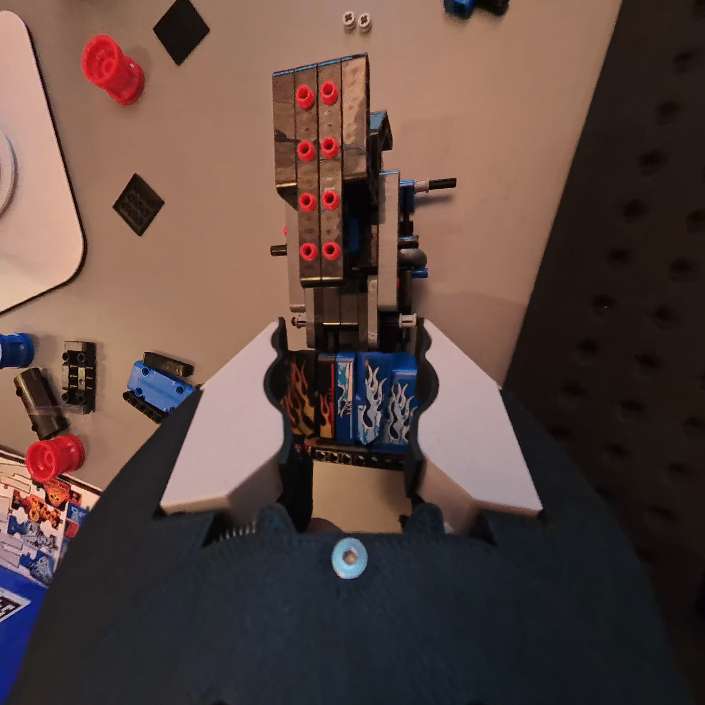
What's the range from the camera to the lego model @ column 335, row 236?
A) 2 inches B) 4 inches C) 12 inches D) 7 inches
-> B
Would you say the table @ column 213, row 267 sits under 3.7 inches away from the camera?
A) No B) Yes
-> A
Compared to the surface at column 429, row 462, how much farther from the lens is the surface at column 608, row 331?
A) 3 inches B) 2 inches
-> A
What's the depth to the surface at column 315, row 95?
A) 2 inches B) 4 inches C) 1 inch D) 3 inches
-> B
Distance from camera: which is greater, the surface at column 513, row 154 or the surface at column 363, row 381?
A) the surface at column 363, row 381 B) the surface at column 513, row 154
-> B
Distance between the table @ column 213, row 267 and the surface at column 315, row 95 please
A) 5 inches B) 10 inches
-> A
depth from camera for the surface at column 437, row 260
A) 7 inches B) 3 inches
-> A
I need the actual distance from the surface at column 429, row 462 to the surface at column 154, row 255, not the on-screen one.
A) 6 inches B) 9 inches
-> B
